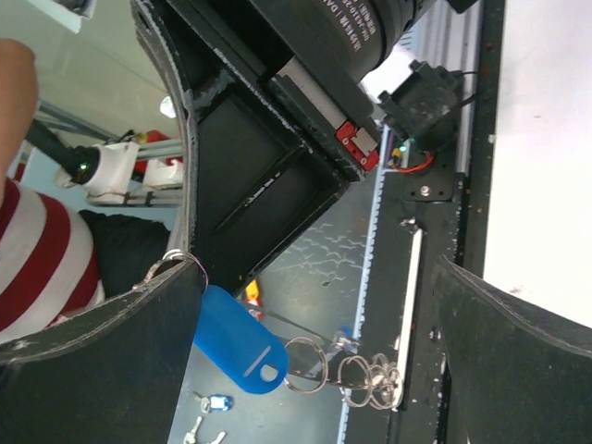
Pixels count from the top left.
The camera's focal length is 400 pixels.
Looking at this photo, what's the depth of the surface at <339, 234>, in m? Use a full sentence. Along the camera's viewing axis, the surface at <339, 234> is 0.608m out.
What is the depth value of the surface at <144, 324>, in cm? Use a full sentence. Along the camera's viewing axis, the surface at <144, 324> is 9.9cm out.
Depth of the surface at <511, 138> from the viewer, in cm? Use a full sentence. The range from the camera to the surface at <511, 138> is 50.3cm.
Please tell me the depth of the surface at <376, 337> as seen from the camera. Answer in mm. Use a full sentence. The surface at <376, 337> appears at a camera distance of 532mm.
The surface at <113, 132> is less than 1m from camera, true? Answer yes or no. No.
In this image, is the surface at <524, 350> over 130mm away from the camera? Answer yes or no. No.
